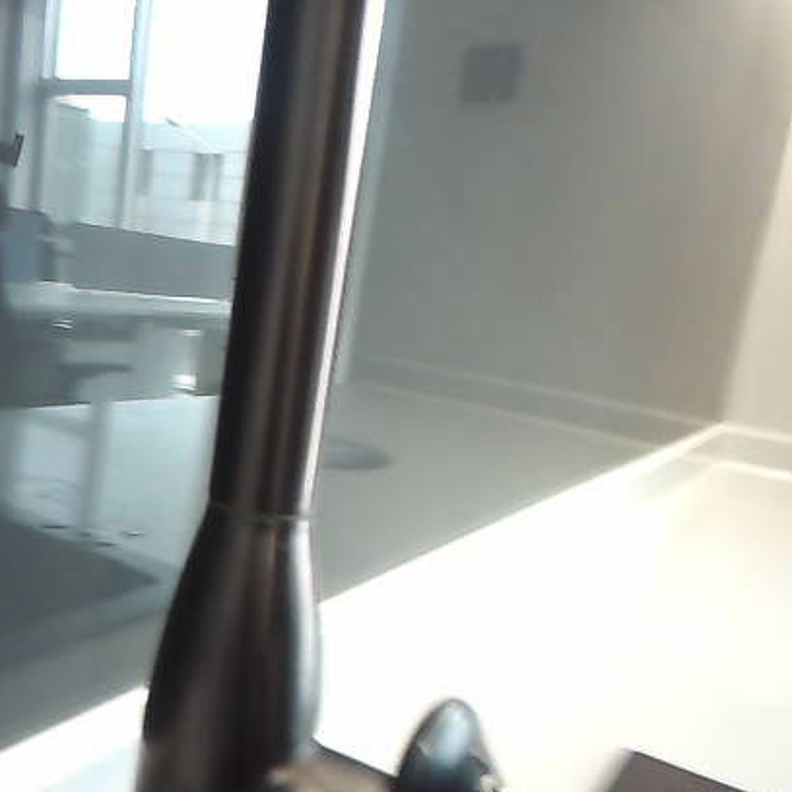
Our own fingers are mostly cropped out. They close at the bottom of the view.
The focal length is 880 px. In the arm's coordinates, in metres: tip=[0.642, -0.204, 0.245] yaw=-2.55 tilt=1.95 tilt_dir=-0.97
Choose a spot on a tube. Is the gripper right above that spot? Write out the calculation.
Tube: pixel (263, 455)
Going straight down, the gripper lands: below the picture
Error right in the picture ≈ 0.006 m
Error up in the picture ≈ 0.100 m
Picture right, in the arm's axes = (cos(yaw), sin(yaw)) = (cos(-2.55), sin(-2.55)) = (-0.830, -0.558)
Picture up, in the arm's axes = (-sin(yaw), cos(yaw)) = (0.558, -0.830)
Move = error right × picture right + error up × picture up = 0.006 × (-0.830, -0.558) + 0.100 × (0.558, -0.830) = (0.051, -0.086) m
Target = tip + move = (0.642, -0.204) + (0.051, -0.086) = (0.693, -0.290) m
Length of the move = √(0.051² + (-0.086)²) = 0.100 m
Lined up (within 0.02 m)? 0.100 ≥ 0.02, so no
